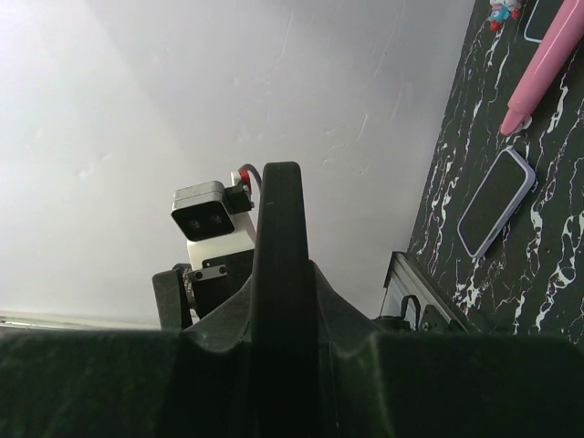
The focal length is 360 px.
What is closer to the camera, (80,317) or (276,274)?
(276,274)

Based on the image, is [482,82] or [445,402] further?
[482,82]

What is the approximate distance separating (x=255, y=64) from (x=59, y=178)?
0.481 m

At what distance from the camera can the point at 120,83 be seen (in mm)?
700

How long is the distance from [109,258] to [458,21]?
0.889 meters

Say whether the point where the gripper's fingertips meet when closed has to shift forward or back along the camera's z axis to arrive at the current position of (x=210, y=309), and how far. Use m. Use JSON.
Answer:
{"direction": "forward", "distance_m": 0.146}

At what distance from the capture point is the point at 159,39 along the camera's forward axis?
2.220 feet

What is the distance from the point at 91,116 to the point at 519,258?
787 mm

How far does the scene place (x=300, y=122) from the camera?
2.416ft

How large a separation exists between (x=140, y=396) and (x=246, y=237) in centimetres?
26.5

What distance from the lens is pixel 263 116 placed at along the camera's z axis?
0.730 meters

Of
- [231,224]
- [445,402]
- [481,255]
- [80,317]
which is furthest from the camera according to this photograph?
[80,317]

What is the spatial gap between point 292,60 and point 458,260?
1.572 feet

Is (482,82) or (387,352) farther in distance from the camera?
(482,82)

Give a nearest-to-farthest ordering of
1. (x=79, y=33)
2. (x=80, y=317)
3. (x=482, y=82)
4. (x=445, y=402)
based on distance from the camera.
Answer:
(x=445, y=402) < (x=482, y=82) < (x=79, y=33) < (x=80, y=317)

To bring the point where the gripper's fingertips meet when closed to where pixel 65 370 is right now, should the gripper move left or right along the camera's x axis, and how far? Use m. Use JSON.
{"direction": "left", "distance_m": 0.019}

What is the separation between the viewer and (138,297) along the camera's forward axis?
2.812 ft

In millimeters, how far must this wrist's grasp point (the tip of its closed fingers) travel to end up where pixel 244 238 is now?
151

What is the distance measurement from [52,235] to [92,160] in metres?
0.208

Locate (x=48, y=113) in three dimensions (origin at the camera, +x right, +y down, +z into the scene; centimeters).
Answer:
(-49.1, -22.0, 71.3)

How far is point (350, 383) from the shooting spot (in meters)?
0.049

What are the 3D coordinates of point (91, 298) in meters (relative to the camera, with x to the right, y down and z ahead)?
(-0.484, 0.183, 0.854)

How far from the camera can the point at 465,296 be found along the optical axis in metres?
0.544

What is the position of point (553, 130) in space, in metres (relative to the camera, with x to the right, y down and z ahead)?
(0.306, -0.108, 0.414)

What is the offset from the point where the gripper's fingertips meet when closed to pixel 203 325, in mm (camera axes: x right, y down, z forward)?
(-19, 4, -66)

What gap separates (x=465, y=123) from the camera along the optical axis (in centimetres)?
60.8

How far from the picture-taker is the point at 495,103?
0.531 m
